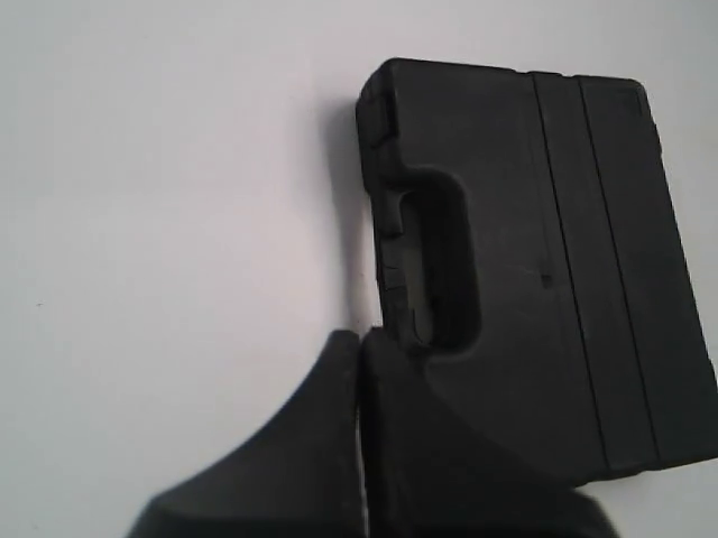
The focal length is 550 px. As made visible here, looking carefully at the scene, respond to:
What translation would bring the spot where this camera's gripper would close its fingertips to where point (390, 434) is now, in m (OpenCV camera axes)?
(0.003, -0.006, -0.044)

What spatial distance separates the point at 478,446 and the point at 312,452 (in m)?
0.022

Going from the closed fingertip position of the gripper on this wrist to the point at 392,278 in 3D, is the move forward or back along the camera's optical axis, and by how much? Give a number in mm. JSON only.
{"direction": "forward", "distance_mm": 217}

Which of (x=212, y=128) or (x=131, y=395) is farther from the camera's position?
(x=212, y=128)

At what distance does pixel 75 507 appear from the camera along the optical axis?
0.949 feet

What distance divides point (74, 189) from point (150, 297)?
0.256ft

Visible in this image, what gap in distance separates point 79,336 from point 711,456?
38.5 cm

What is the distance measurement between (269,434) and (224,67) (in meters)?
0.345

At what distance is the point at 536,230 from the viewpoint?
34.8cm

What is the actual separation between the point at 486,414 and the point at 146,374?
7.53 inches

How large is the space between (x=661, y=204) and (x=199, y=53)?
0.334m

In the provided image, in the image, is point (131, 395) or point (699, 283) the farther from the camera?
point (699, 283)

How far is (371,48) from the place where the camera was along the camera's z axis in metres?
0.420

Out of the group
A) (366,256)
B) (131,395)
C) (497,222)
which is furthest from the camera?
(366,256)

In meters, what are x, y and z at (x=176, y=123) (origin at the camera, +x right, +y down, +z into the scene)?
(-0.116, -0.078, 0.358)

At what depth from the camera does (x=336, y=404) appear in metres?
0.084

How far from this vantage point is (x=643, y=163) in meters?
0.393

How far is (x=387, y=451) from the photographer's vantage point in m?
0.072

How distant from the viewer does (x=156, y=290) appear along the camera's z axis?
0.328m

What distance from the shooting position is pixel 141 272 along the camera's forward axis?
327 millimetres

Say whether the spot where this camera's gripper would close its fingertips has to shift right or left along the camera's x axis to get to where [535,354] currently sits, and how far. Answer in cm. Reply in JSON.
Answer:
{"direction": "right", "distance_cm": 10.2}

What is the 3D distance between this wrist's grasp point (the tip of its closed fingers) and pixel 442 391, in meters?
0.193

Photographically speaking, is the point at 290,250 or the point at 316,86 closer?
the point at 290,250

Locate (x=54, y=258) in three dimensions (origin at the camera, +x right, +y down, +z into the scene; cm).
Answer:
(-17.1, 0.8, 31.5)

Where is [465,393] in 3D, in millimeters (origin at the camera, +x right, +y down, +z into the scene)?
(59, 82, 304)

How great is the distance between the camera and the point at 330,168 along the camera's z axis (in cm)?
38.3

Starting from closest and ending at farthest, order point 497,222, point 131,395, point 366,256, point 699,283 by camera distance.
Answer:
point 131,395 → point 497,222 → point 366,256 → point 699,283
